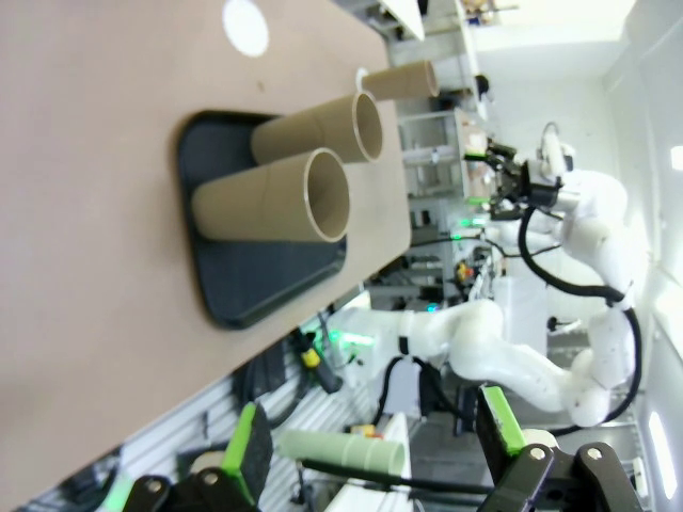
the cup at column 292, row 197 or the black tray farther away: The black tray.
width across the cup at column 292, row 197: 7.3 centimeters.
measured distance the black tray at column 248, row 277 to the cup at column 292, row 197: 19.5 centimeters.
